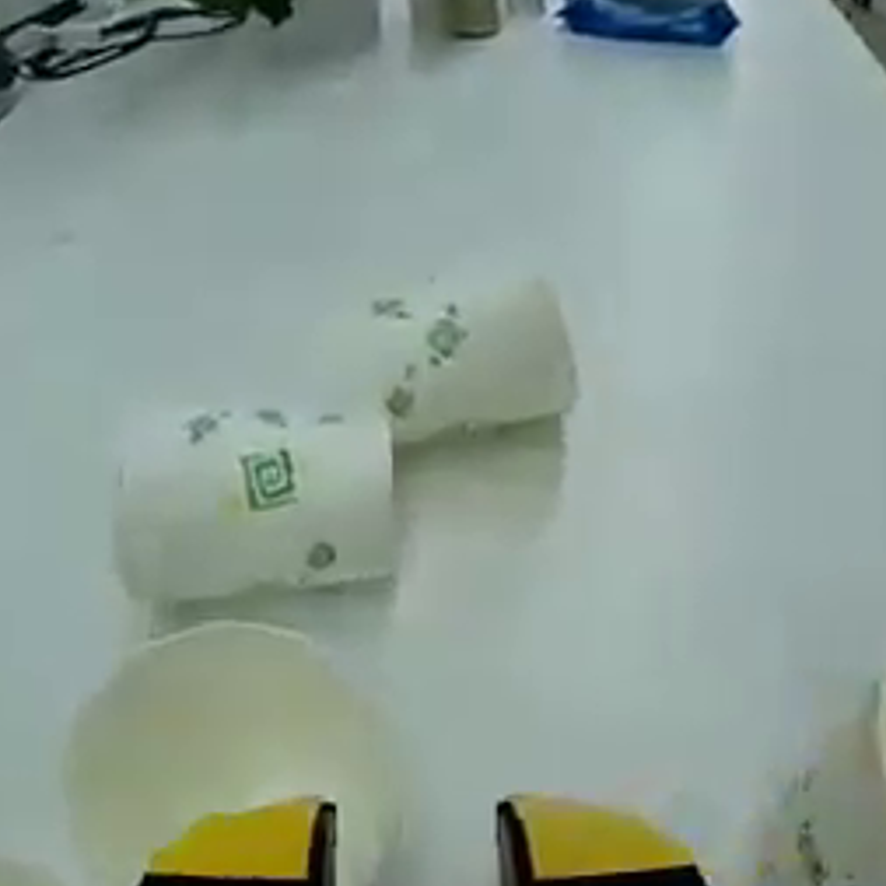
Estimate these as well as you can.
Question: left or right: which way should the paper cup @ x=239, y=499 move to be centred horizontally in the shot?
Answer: Right.

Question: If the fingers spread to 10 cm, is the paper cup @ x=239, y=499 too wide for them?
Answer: No.

